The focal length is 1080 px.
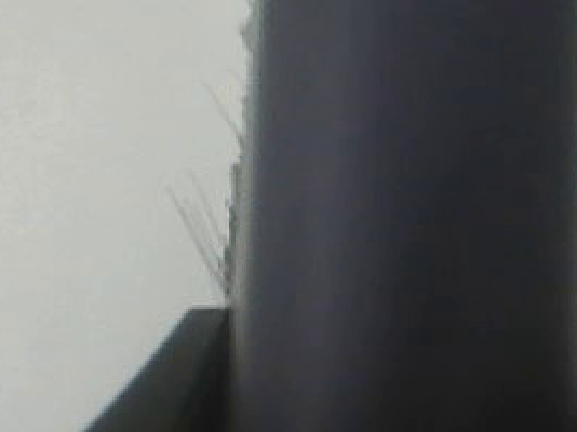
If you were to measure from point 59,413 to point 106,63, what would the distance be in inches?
3.92

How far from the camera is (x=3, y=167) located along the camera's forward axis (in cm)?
31.3

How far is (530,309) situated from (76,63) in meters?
0.24

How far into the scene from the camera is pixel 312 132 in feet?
0.29

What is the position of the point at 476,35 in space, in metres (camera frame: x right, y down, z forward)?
(0.015, -0.015, 0.086)

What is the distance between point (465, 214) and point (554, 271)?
10 mm

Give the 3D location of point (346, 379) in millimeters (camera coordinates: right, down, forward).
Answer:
(5, 13, 86)

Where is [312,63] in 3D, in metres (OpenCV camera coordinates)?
(0.002, -0.013, 0.088)

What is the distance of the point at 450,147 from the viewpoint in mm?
85

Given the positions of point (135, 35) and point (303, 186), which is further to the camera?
point (135, 35)

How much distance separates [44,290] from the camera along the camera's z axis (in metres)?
0.32

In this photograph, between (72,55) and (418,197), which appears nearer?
(418,197)

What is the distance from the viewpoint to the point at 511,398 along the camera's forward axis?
3.45 inches

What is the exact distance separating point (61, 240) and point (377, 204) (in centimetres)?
24.0

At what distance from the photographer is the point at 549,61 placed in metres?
0.09

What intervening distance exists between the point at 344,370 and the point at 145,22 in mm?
238

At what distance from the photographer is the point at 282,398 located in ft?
0.29

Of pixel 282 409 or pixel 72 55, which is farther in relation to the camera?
pixel 72 55

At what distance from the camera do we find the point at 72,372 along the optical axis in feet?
1.04

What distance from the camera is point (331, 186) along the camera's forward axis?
0.285 ft

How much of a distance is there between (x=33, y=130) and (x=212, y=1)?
62mm
